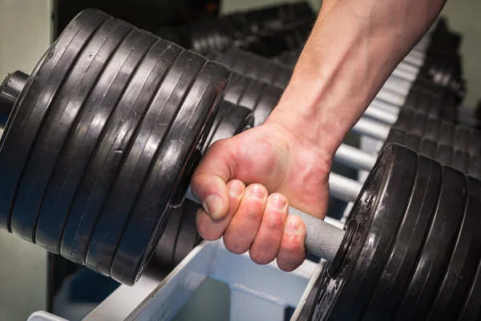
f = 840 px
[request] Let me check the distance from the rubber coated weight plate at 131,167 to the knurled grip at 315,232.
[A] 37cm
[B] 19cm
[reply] B
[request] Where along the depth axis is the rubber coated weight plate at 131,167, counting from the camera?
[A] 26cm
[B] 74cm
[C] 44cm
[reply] B
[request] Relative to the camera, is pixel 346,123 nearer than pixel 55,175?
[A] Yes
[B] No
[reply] B
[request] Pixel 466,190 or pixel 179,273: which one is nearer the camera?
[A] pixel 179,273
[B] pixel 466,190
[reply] B
